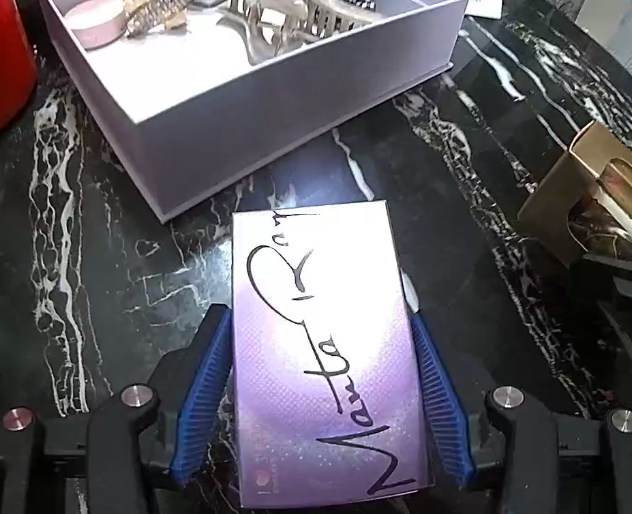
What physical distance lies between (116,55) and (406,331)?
25.7 centimetres

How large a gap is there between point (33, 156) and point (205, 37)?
0.466ft

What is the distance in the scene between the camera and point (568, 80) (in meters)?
0.282

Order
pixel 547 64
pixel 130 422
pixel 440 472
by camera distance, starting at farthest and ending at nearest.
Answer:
pixel 547 64 > pixel 440 472 > pixel 130 422

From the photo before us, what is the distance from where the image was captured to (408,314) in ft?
0.379

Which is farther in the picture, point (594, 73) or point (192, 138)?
point (594, 73)

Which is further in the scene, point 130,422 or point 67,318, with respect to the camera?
point 67,318

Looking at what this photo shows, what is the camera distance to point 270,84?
16.4cm

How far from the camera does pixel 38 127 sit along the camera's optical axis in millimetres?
205

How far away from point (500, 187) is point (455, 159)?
0.030m

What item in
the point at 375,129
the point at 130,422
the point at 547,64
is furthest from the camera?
the point at 547,64

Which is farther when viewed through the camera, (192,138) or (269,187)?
(269,187)

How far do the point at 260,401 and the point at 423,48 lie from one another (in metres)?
0.215

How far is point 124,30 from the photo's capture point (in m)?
0.248

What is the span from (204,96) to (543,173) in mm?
194

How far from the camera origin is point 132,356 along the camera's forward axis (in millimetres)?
150

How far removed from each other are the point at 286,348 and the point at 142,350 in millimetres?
74

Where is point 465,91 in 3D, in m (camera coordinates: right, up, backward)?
(0.101, 0.109, -0.252)

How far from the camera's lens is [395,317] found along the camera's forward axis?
114 millimetres

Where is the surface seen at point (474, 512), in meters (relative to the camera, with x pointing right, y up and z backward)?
(0.059, -0.099, -0.130)

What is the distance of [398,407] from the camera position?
104mm

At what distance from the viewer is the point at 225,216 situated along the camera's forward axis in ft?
0.612

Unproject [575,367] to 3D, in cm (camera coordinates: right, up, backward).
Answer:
(11.8, -5.4, -16.1)
